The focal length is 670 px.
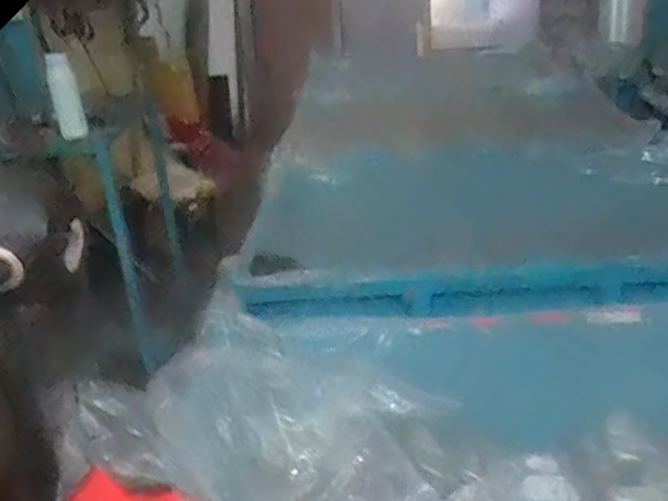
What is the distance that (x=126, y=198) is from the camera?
2450 mm

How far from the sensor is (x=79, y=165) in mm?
1807

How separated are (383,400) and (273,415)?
0.180m

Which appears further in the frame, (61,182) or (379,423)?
(61,182)

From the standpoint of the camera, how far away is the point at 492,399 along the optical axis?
1569 millimetres

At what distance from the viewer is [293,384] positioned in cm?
110.2

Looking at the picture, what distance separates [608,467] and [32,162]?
1521 mm

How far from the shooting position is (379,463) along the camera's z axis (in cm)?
101.9

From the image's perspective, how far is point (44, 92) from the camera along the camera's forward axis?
1.704 meters

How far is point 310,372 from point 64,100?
3.528 ft

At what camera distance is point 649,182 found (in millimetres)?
1811

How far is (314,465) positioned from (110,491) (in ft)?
1.020

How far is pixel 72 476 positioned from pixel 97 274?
1178mm

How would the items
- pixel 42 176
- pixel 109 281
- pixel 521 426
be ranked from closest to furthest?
1. pixel 521 426
2. pixel 42 176
3. pixel 109 281

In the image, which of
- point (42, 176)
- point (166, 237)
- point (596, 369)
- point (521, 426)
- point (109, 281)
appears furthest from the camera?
point (166, 237)

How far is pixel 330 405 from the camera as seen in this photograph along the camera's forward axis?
3.525 ft

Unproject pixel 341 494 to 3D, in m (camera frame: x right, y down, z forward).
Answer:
(0.011, 0.354, 0.974)

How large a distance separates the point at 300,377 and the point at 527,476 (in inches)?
15.81

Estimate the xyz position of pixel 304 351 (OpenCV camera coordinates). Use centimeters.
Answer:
(-5.0, 17.4, 115.6)

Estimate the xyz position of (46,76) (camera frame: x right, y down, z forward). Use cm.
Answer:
(-72.6, -43.9, 169.8)

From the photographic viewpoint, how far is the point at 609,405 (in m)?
1.457

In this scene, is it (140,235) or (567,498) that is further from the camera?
(140,235)

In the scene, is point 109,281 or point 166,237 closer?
point 109,281
